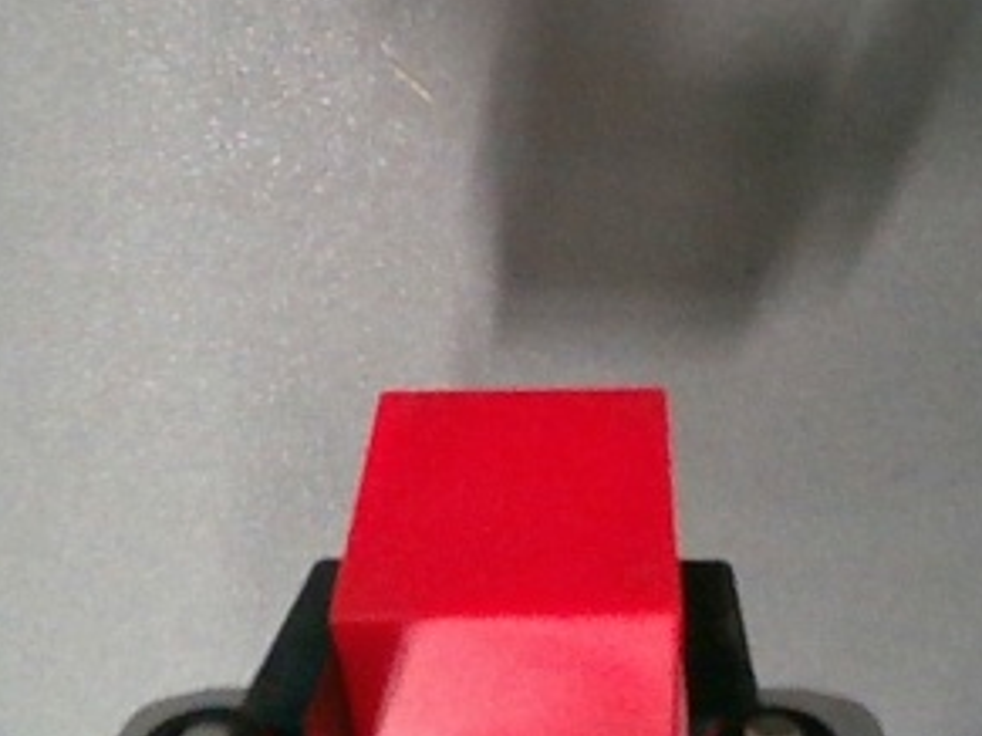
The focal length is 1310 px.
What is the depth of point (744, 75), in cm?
16.7
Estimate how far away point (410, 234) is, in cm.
18.0
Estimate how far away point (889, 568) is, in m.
0.214
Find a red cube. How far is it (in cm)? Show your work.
Location: (507, 612)
Opposite edges: (335, 606), (679, 606)
Apparent span = 679 - 335 = 344 px
Actual span ~ 3.3 cm
Depth = focal length * actual span / apparent span = 1310 * 3.3 / 344 = 12.6 cm
